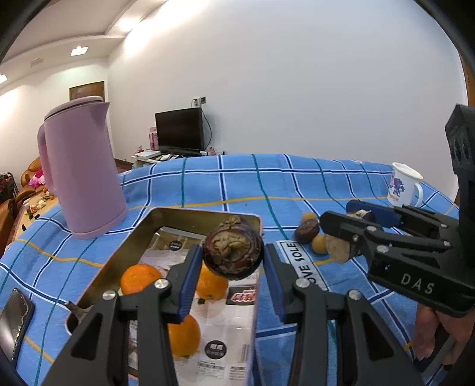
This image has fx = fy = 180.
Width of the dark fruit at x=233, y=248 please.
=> 4.1 cm
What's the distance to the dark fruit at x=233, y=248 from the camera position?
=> 11.2 cm
